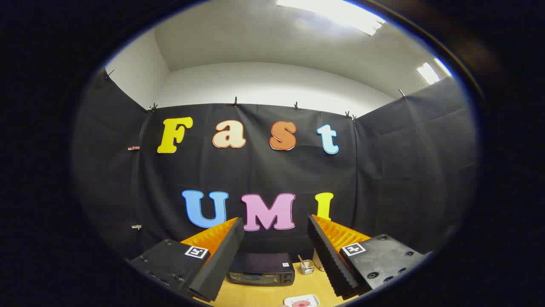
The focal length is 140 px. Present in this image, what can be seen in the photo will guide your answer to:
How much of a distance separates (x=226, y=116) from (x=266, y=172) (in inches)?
21.91

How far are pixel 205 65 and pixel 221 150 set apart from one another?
1.34 metres

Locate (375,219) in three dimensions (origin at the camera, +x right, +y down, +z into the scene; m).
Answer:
(0.816, 0.570, 0.820)

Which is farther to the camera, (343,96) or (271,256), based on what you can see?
(343,96)

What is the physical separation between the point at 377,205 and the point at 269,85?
157.9cm

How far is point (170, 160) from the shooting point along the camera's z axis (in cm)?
76.7

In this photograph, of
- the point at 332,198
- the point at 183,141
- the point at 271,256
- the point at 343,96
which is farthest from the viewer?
the point at 343,96

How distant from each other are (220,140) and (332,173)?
86.8cm

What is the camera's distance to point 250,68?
4.071 ft

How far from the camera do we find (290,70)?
4.425 feet

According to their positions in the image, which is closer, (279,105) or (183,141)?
(183,141)

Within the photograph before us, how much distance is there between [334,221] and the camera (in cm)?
92.3

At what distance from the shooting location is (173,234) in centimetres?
63.3

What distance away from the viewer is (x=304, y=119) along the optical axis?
1095 millimetres

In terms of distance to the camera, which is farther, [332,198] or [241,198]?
[332,198]

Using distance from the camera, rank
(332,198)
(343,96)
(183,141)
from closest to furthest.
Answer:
(183,141) < (332,198) < (343,96)

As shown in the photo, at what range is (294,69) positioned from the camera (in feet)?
4.53

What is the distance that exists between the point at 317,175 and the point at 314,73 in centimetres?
148.8

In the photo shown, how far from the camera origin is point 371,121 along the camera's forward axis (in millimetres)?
1057

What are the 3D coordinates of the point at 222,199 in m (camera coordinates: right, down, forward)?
(-0.340, 0.289, 0.798)

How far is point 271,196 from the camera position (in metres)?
0.88

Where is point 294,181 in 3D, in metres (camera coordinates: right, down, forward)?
(0.125, 0.175, 0.937)

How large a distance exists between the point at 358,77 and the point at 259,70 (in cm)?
157.2
